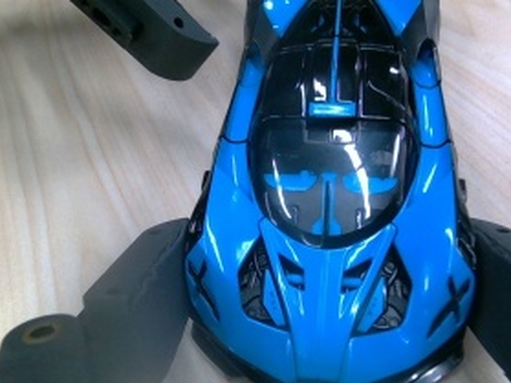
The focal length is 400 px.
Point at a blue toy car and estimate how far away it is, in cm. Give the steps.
Location: (328, 253)
Opposite edges: (196, 206), (464, 206)
Size in pixels = 464 − 196 = 268 px
True size ≈ 5.5 cm
Distance from the camera = focal length × true size ÷ size in pixels = 400 × 5.5 ÷ 268 = 8.2 cm
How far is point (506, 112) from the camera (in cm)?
14.0
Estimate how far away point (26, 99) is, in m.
0.169
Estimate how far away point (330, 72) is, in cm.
9.0
